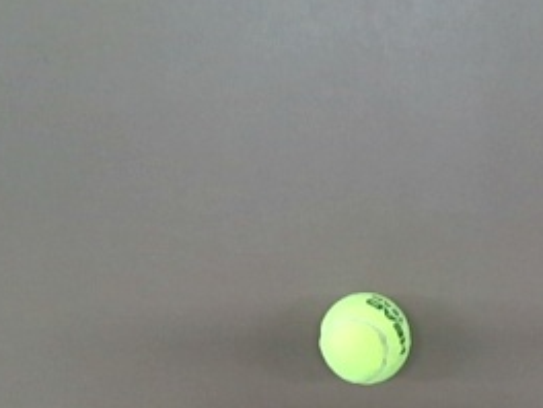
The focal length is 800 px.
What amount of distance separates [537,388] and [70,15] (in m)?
0.45

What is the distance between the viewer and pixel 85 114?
2.039 feet

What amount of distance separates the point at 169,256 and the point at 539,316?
28.7 centimetres

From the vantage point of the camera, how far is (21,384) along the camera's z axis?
25.62 inches

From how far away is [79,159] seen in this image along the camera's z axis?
2.053ft

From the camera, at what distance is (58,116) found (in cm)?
62.5

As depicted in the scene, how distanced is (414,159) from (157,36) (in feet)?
0.68

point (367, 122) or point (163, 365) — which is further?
point (163, 365)

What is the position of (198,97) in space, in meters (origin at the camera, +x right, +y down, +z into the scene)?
(-0.051, -0.076, 0.608)

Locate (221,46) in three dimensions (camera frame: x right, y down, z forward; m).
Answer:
(-0.034, -0.112, 0.602)

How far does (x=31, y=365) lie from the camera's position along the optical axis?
64.8 centimetres

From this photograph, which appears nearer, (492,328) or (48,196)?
(492,328)

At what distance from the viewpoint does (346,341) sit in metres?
0.56

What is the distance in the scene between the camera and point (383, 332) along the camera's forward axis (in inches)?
21.72

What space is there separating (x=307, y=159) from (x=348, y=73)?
0.227ft

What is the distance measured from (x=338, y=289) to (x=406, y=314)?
0.182 feet

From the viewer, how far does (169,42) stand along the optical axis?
23.91 inches

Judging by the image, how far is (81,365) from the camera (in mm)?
642

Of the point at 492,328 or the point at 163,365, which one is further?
the point at 163,365

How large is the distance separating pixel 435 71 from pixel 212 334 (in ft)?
0.85

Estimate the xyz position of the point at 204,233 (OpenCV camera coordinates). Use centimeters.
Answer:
(-4.9, 2.4, 61.7)
